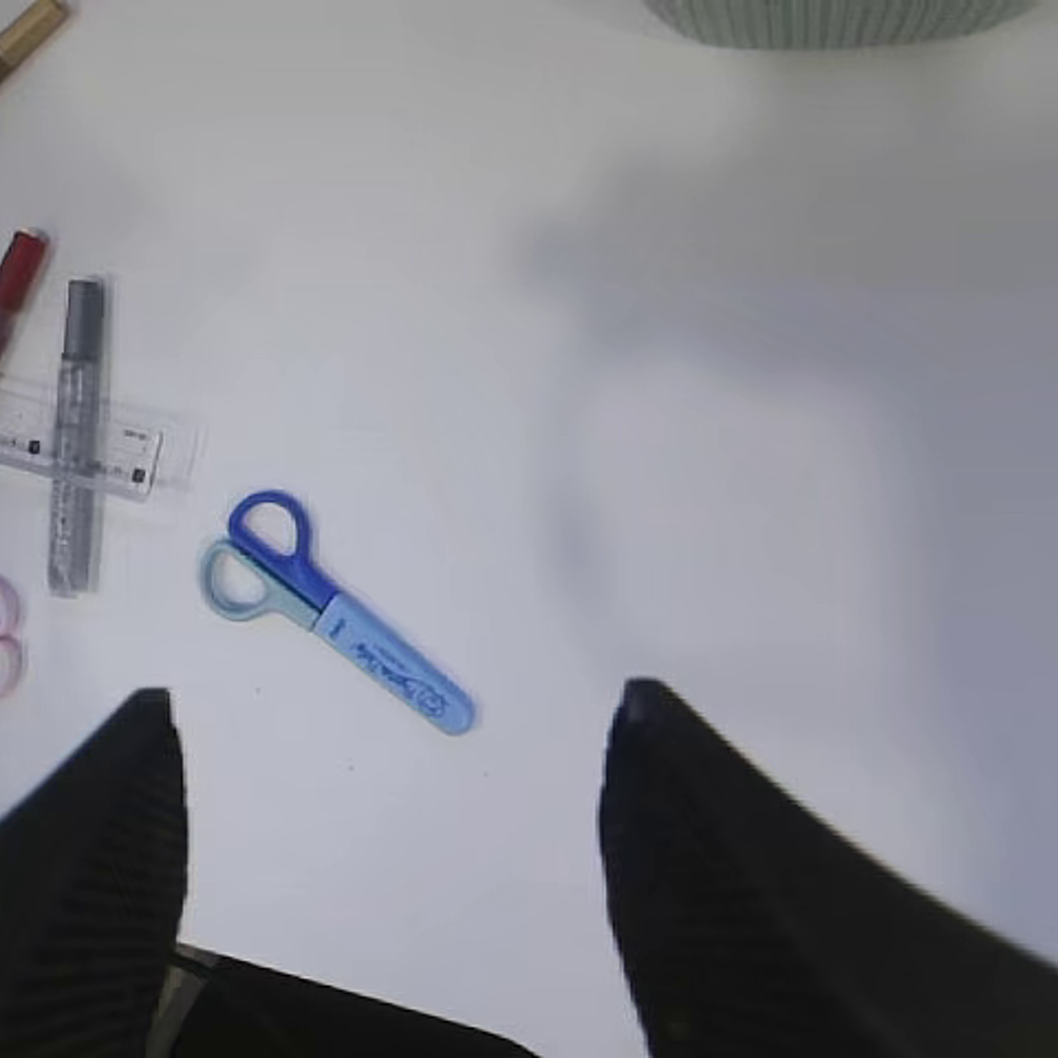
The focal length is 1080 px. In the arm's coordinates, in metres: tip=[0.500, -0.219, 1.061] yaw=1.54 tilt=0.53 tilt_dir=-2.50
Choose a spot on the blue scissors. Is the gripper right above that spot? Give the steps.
Blue scissors: pixel (338, 620)
Where the gripper would land: (638, 546)
Offset right in the image ~ -0.110 m
Offset up in the image ~ -0.030 m
Image right, in the arm's axes = (cos(yaw), sin(yaw)) = (cos(1.54), sin(1.54)) = (0.031, 1.000)
Image up, in the arm's axes = (-sin(yaw), cos(yaw)) = (-1.000, 0.031)
Move = offset right * image right + offset up * image up = -0.110 * (0.031, 1.000) + (-0.030) * (-1.000, 0.031) = (0.027, -0.111) m
Goal = tip + move = (0.500, -0.219) + (0.027, -0.111) = (0.527, -0.330) m
Length of the move = sqrt(0.027**2 + (-0.111)**2) = 0.114 m
Lined up (within 0.02 m)? 0.114 >= 0.02, so no
